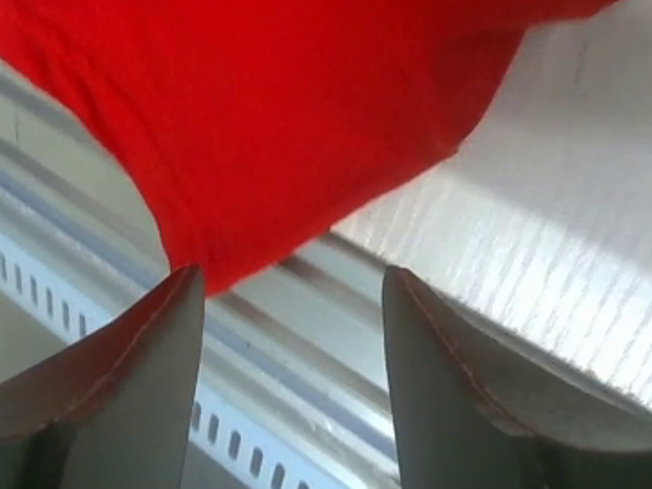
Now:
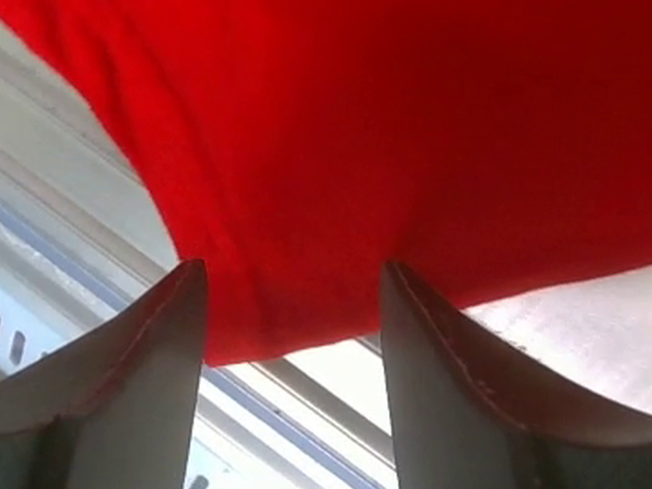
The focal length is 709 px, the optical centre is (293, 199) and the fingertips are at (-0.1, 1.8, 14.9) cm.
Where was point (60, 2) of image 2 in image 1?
[48, 55]
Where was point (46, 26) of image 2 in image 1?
[43, 72]
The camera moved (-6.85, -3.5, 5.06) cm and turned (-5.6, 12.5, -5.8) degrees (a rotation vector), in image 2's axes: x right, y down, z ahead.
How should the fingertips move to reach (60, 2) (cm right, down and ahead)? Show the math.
In image 1: (48, 55)
Lens distortion: small
With the camera's turn undone = (48, 55) rotated by (5.6, -12.5, 5.8) degrees = (-130, -75)
Disparity in x = -130 - 60 = -190 px
Pixels from centre = -130 - 293 = -423 px
Depth = (focal length · move right - pixels from centre · move ahead) / disparity = (709 · (-6.85) - (-423) · 5.06) / (-190) = (-4856.65 - (-2140.38)) / (-190) = -2716.27 / (-190) = 14.3 cm
Right of the camera = (x - centre x) · depth / focal length = (60 - 293) · 14.3 / 709 = -4.7 cm
Down from the camera = (y - centre y) · depth / focal length = (2 - 199) · 14.3 / 709 = -4.0 cm
Offset = (right, down, depth) - fingertips = (-4.7, -4.0, 14.3) - (-0.1, 1.8, 14.9) = (-4.6, -5.8, -0.6) cm
Between the fingers? no
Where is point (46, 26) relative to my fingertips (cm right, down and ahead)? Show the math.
In image 1: (43, 72)
Lens distortion: small
With the camera's turn undone = (43, 72) rotated by (5.6, -12.5, 5.8) degrees = (-138, -56)
Disparity in x = -138 - 46 = -184 px
Pixels from centre = -138 - 293 = -431 px
Depth = (focal length · move right - pixels from centre · move ahead) / disparity = (709 · (-6.85) - (-431) · 5.06) / (-184) = (-4856.65 - (-2180.86)) / (-184) = -2675.79 / (-184) = 14.5 cm
Right of the camera = (x - centre x) · depth / focal length = (46 - 293) · 14.5 / 709 = -5.1 cm
Down from the camera = (y - centre y) · depth / focal length = (26 - 199) · 14.5 / 709 = -3.5 cm
Offset = (right, down, depth) - fingertips = (-5.1, -3.5, 14.5) - (-0.1, 1.8, 14.9) = (-5.0, -5.3, -0.4) cm
Between the fingers? no
